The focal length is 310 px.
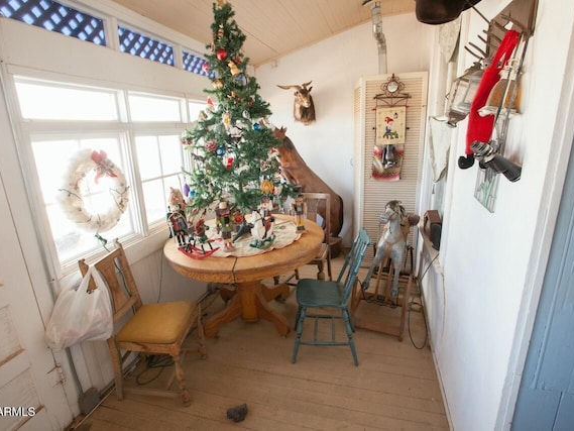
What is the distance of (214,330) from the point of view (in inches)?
96.8

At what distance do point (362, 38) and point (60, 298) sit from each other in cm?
378

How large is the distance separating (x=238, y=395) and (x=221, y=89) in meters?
2.17

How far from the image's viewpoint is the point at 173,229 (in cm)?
225

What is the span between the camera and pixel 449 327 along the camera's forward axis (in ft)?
5.98

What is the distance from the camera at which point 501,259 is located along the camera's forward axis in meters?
1.12

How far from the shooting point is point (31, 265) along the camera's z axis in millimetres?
1556

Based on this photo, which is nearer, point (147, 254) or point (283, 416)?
point (283, 416)

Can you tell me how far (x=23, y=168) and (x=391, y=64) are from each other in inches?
139

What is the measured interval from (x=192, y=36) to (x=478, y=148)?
2.73 meters

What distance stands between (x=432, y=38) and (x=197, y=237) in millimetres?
3043

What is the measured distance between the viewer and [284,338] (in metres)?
2.42

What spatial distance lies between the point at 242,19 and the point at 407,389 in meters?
3.17

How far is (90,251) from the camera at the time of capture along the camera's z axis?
198cm

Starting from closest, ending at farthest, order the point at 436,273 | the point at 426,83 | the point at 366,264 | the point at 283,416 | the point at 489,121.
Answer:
the point at 489,121 < the point at 283,416 < the point at 436,273 < the point at 426,83 < the point at 366,264

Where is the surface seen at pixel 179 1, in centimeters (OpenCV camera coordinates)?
(-78, -154, 220)

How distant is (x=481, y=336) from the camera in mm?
1291

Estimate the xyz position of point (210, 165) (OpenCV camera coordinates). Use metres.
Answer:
(-0.62, -0.41, 2.46)

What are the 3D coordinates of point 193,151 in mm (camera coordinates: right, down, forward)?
(-910, -616, 2961)

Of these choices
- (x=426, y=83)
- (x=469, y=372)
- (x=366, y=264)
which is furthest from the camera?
(x=366, y=264)

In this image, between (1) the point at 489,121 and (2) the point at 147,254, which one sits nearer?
(1) the point at 489,121

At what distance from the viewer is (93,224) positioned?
1787 mm

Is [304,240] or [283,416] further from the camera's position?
[304,240]
